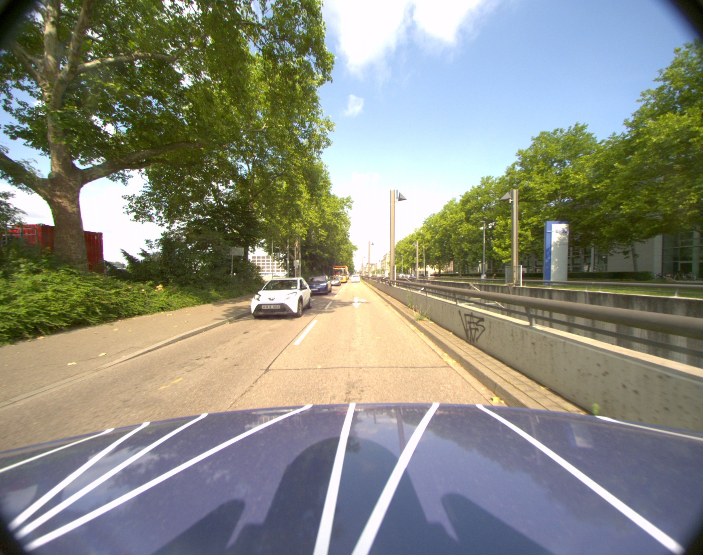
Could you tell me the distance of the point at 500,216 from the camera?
32713mm

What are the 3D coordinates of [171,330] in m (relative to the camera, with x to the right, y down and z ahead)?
(-5.29, 1.47, 7.19)

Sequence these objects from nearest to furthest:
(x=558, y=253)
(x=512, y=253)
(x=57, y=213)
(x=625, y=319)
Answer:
(x=57, y=213), (x=625, y=319), (x=558, y=253), (x=512, y=253)

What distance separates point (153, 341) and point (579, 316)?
15745 mm

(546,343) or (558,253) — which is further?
(558,253)

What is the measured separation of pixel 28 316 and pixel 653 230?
32.1 metres

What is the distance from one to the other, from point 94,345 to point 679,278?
53266mm

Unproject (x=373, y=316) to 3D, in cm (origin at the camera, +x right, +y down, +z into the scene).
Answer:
(85, 145, 998)

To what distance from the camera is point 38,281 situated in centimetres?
629

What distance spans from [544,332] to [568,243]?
24.9m

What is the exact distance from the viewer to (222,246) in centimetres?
1499

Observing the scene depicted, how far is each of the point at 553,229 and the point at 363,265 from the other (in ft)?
149

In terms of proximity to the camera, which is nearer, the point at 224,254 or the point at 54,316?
the point at 54,316

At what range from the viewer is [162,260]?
36.4ft

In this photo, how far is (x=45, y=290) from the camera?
20.6 ft

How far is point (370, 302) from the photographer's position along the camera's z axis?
15069 millimetres

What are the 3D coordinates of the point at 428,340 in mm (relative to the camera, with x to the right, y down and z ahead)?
(1725, 1363, 5616)

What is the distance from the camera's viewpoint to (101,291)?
7.66 meters

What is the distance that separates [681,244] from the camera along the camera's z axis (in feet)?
114

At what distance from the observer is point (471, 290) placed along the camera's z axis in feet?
69.5

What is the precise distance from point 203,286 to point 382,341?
1154cm

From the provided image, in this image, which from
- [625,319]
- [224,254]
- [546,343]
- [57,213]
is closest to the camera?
[546,343]

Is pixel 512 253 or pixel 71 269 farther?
pixel 512 253
